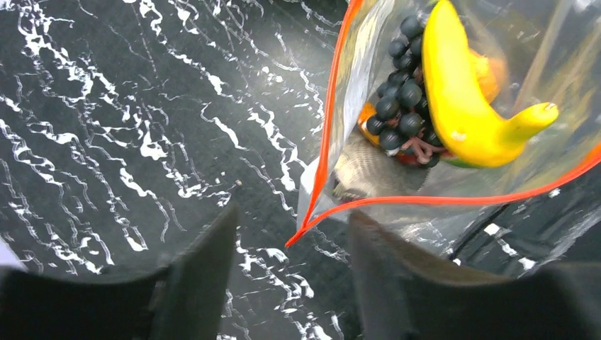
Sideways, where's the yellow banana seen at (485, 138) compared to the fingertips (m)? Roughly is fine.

right: 0.13 metres

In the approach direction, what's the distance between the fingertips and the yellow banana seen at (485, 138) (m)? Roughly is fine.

around 0.07 metres

